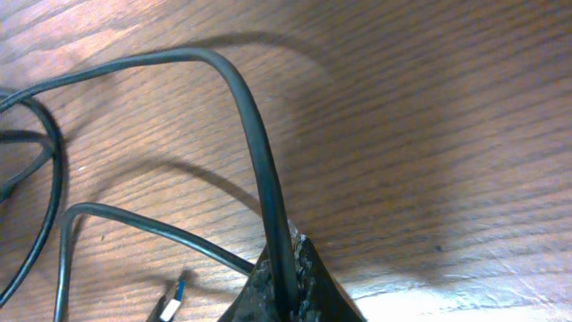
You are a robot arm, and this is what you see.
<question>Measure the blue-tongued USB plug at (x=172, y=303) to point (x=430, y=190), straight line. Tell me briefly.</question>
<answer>Around 122 mm, point to point.</answer>
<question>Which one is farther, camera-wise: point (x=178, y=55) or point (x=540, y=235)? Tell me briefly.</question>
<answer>Probably point (x=178, y=55).</answer>
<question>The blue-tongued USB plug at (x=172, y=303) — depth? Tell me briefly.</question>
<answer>The blue-tongued USB plug at (x=172, y=303) sits about 134 mm away.</answer>
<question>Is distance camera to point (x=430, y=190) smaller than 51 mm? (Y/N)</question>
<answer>N</answer>
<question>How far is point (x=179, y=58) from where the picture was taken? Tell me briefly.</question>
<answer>129 mm.</answer>
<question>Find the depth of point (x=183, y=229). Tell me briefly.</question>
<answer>Point (x=183, y=229) sits about 132 mm away.</answer>
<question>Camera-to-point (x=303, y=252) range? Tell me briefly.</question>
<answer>About 84 mm from the camera.</answer>
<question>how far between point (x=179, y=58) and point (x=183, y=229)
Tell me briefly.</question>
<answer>About 77 mm.</answer>
